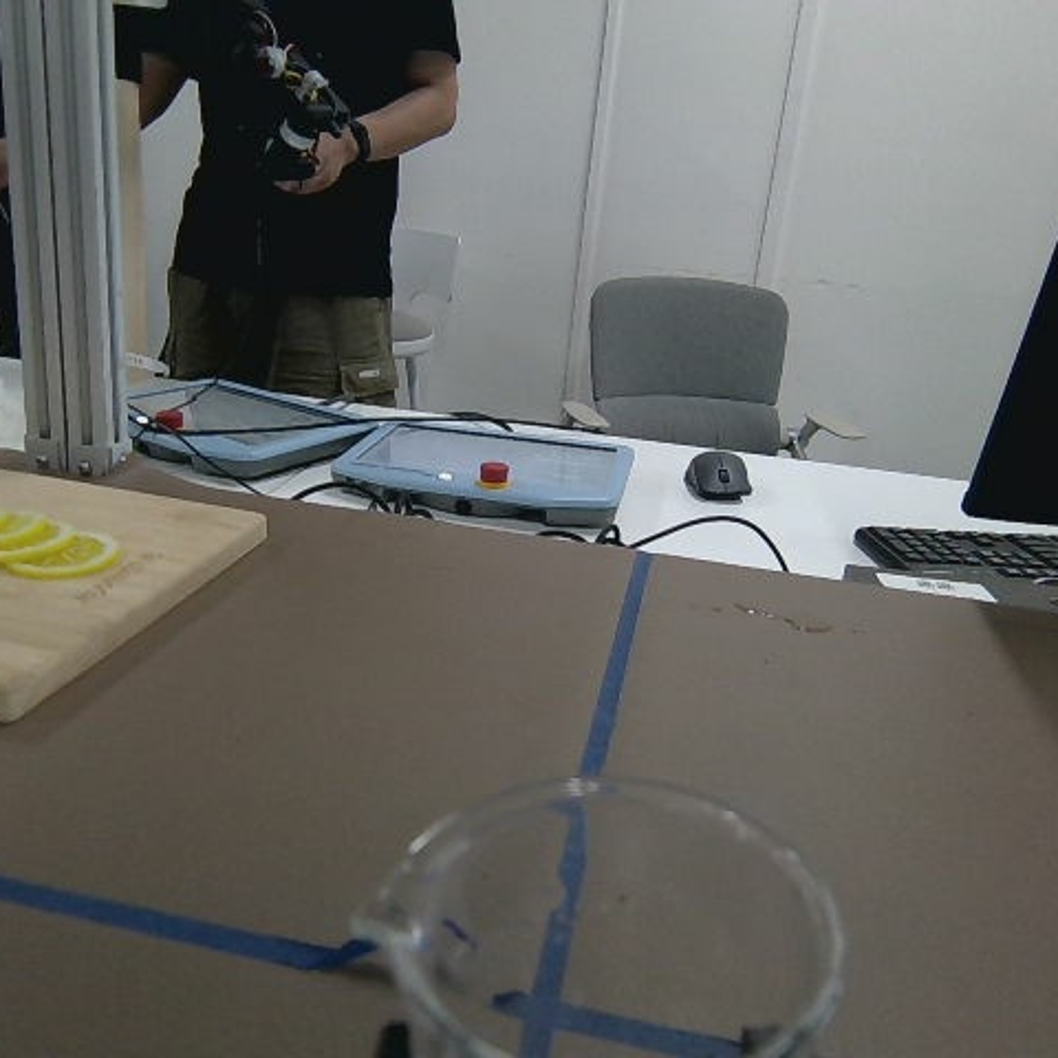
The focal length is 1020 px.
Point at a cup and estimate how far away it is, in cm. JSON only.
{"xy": [571, 915], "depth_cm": 33.7}
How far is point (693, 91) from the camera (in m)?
2.321
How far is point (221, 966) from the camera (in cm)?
30.9
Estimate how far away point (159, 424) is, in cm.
108.3
